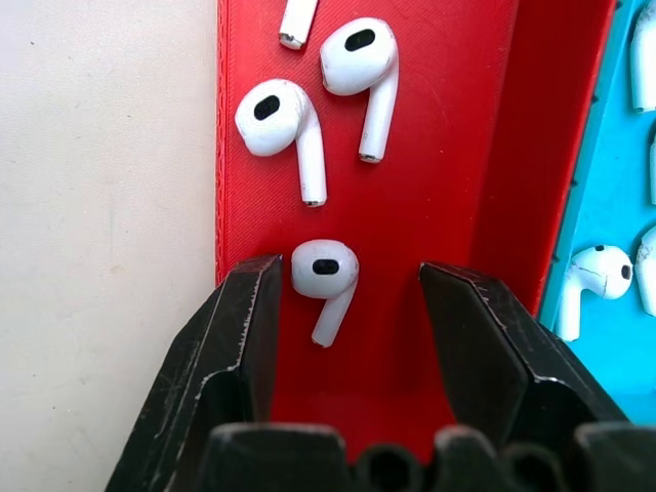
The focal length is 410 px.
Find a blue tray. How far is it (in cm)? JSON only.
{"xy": [609, 210], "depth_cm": 11.1}
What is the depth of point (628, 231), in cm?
11.4
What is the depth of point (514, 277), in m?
0.09
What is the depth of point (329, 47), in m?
0.09
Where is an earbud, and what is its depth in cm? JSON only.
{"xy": [361, 51], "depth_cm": 8.4}
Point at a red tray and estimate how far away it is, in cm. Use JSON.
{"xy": [465, 190], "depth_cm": 10.5}
